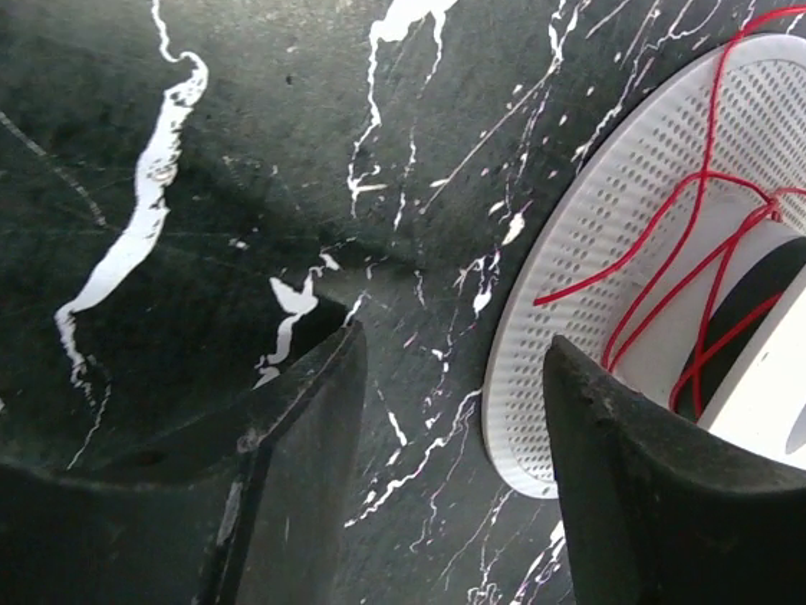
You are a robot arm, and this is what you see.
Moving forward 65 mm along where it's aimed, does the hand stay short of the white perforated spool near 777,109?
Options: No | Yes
Yes
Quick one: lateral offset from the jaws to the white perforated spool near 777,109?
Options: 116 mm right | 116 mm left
116 mm right
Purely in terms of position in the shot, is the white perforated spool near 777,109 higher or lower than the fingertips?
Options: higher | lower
higher
